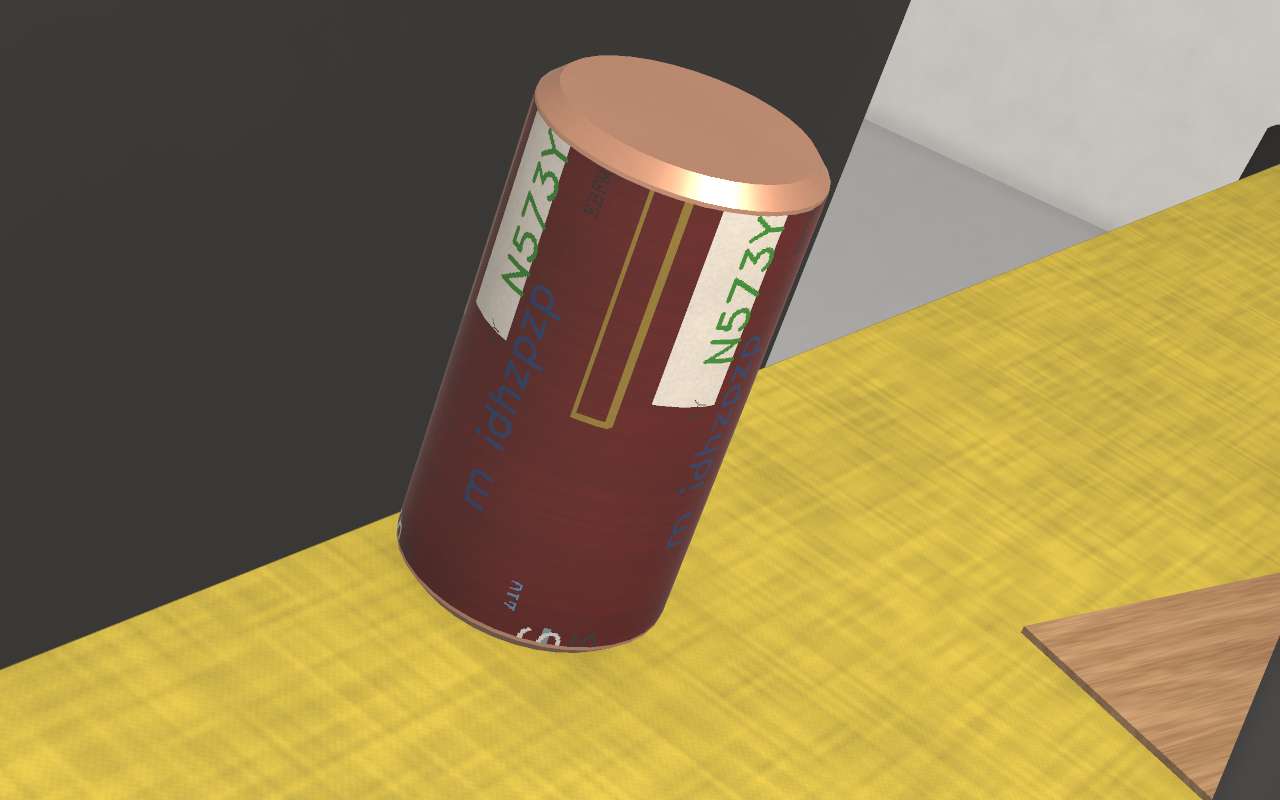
How far away does the can at x=607, y=350 sit from the point where this was shot? In meters, please. Roughly is fine. It's 0.46 meters away.
Depth check: is the point at x=477, y=259 in front of the point at x=125, y=243 from the camera's point of view? (Y/N) N.
Depth estimate for the point at x=317, y=197, please. In meters, please. Roughly is fine. 0.83 meters, roughly.
Tell which is farther away: the point at x=401, y=486 or the point at x=556, y=322. It would be the point at x=401, y=486.
I want to know how far the point at x=546, y=636 is from the camera. In meters, please. Roughly is fine. It's about 0.49 meters away.
Give the 3D distance separating the point at x=444, y=483 and the point at x=401, y=486. In meters, please. Roughly is fine. ~0.51 meters
Please tell me the depth of the point at x=444, y=483 as seen from the camera. In meters, please. Roughly is fine. The depth is 0.49 meters.
